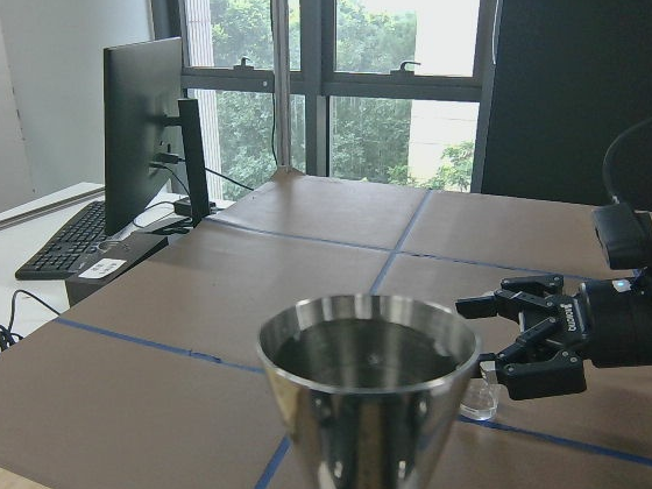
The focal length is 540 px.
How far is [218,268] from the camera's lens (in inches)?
36.02

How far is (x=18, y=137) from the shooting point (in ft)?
6.935

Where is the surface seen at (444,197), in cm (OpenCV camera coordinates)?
(28.0, -11.2, 128.2)

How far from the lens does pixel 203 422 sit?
0.578 metres

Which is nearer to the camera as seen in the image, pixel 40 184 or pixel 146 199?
pixel 146 199

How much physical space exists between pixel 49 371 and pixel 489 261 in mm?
702

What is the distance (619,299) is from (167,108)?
969 mm

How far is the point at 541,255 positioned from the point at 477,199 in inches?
12.40

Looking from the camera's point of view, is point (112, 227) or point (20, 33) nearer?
point (112, 227)

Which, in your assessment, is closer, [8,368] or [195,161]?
[8,368]

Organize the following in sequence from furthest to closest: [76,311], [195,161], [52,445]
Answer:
[195,161] > [76,311] > [52,445]

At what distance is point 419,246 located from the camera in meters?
1.012

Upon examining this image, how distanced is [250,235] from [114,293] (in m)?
0.299

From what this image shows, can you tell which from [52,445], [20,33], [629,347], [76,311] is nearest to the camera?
[629,347]

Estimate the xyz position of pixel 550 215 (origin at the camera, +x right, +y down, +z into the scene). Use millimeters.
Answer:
(483, -62, 1169)

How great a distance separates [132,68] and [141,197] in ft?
0.839

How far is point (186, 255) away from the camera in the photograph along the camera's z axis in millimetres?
962

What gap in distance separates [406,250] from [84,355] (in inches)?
22.09

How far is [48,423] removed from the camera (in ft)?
1.877

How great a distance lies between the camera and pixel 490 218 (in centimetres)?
115.2

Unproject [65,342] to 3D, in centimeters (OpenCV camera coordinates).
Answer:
(-34.0, 12.8, 70.7)

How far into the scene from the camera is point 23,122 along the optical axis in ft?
6.912

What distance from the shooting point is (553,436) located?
1.845 ft
